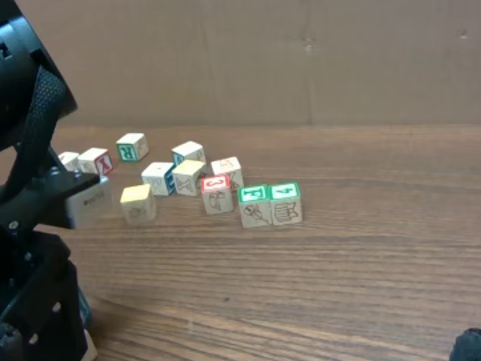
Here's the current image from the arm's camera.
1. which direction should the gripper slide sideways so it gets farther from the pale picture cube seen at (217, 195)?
Right
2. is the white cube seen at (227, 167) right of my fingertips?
No
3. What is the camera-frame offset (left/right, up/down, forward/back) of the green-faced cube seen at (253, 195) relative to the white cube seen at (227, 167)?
Right 29 mm, down 31 mm, back 62 mm
